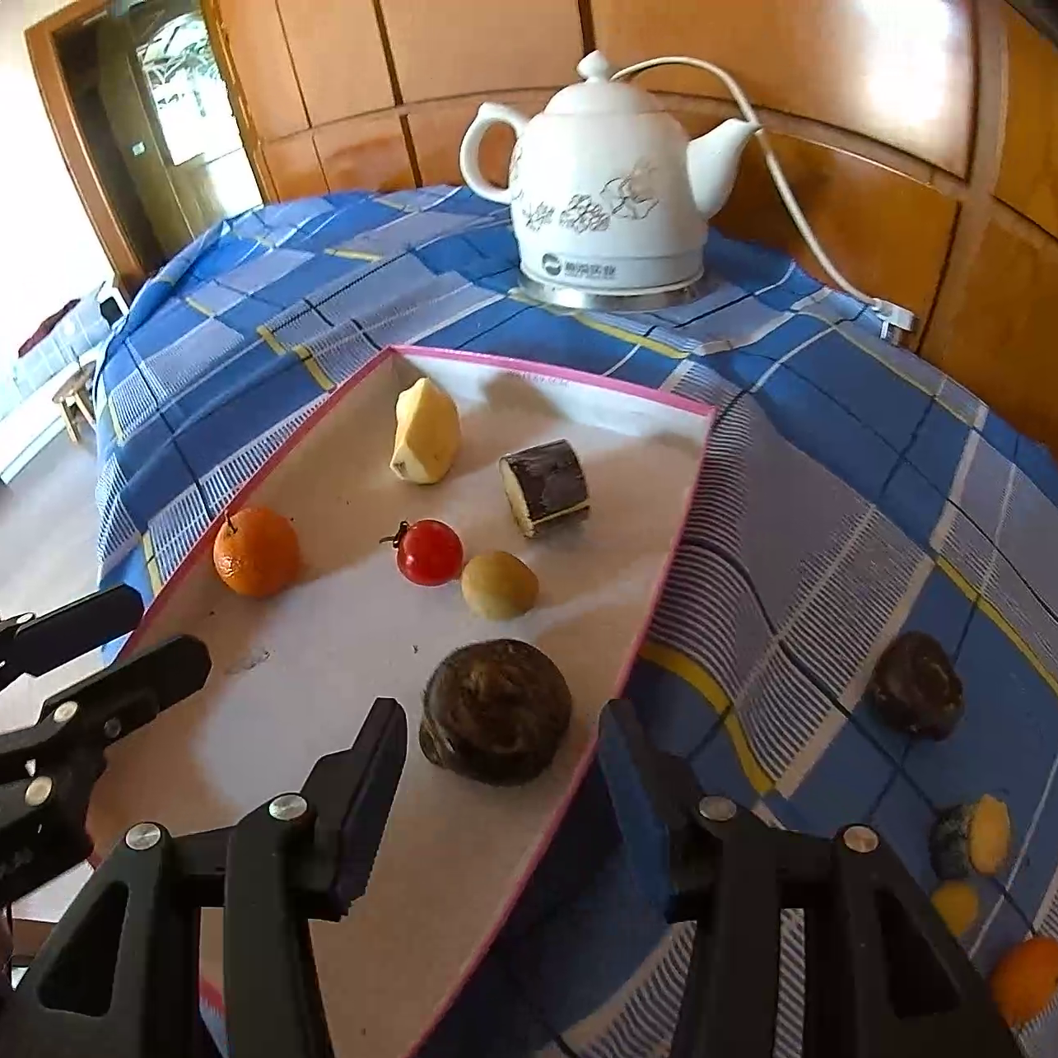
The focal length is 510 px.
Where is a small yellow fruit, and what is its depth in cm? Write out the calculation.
Location: (501, 584)
Edge pixels: (461, 585), (538, 585)
Apparent span = 538 - 461 = 77 px
Actual span ~ 2.8 cm
Distance from the camera = focal length * actual span / apparent span = 510 * 2.8 / 77 = 18.5 cm
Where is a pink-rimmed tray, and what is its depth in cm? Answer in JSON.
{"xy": [304, 659], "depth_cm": 19.5}
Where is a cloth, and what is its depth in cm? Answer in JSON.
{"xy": [866, 503], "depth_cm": 20.6}
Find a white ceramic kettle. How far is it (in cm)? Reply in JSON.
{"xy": [610, 191], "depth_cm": 24.7}
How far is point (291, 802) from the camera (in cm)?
7.4
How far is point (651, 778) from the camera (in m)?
0.085
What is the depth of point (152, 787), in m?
0.169
